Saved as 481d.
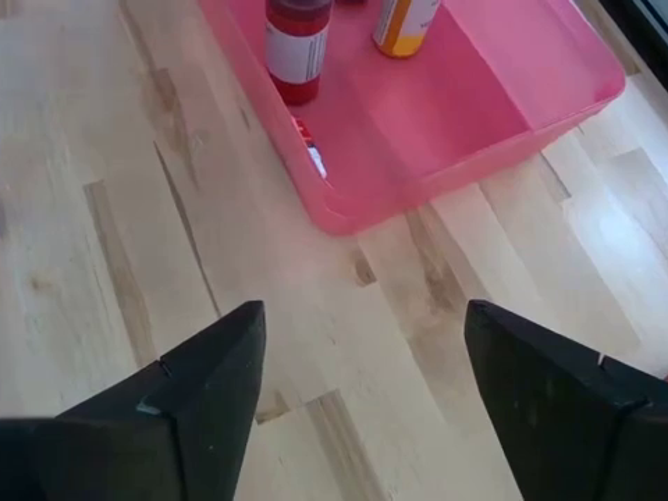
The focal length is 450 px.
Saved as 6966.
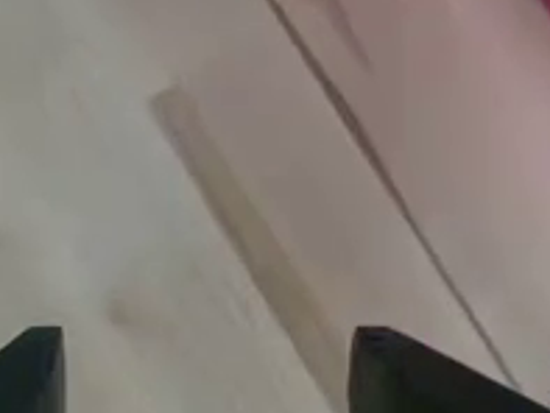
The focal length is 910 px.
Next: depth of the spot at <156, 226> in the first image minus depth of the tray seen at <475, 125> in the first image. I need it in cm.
Estimated -5.3 cm.

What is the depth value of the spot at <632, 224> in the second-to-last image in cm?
It's 29.2 cm away.

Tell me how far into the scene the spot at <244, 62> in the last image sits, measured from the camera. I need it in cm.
Its depth is about 25.0 cm.

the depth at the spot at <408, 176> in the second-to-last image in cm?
About 28.0 cm from the camera.

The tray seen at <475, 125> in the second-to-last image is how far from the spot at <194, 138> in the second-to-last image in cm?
My estimate is 18.0 cm.

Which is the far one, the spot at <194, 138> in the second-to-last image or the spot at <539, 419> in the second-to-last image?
The spot at <194, 138> in the second-to-last image is the more distant one.

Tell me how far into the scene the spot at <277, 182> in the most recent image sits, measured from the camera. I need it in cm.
Somewhere near 24.8 cm.

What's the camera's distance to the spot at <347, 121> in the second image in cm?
About 25.3 cm from the camera.

